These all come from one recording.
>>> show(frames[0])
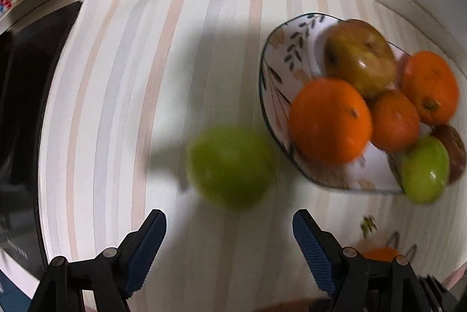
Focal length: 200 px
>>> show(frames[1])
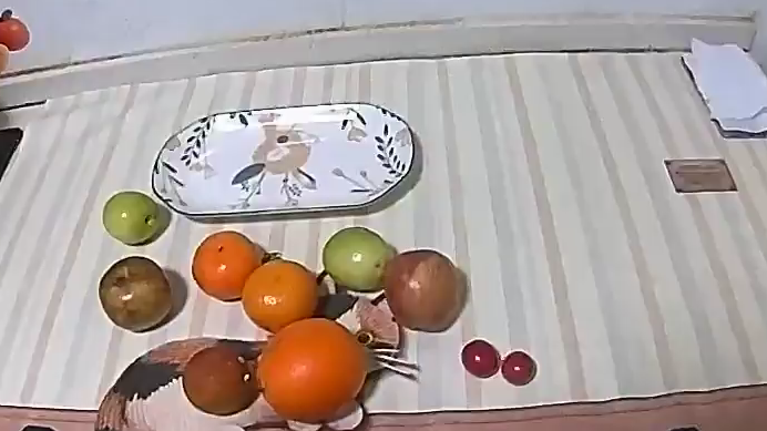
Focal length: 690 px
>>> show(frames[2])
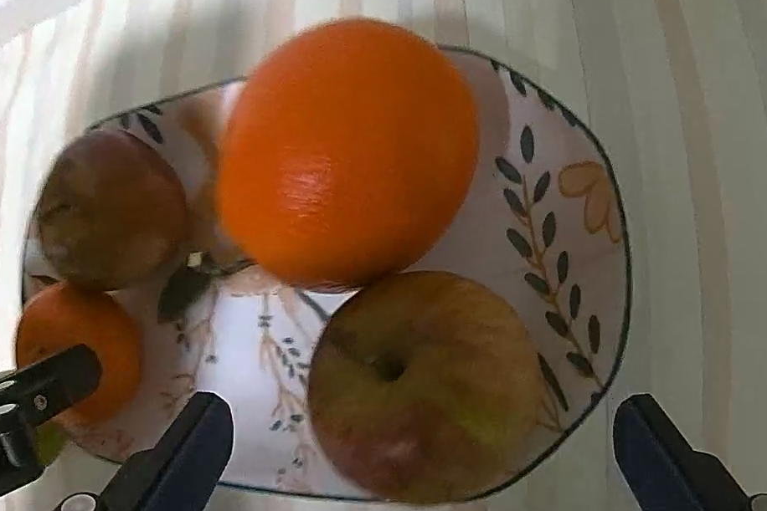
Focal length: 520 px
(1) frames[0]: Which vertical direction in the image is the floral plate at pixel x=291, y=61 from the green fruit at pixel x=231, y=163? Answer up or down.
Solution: up
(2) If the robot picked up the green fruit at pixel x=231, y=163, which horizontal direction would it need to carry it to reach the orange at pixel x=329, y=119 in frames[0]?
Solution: right
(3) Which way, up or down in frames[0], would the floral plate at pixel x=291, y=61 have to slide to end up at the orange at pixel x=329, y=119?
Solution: down
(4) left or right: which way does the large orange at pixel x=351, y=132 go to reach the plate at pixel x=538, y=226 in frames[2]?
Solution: right
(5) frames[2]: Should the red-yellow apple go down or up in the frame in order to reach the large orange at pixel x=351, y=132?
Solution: up
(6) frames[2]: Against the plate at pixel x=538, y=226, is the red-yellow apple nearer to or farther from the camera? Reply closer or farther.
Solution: closer
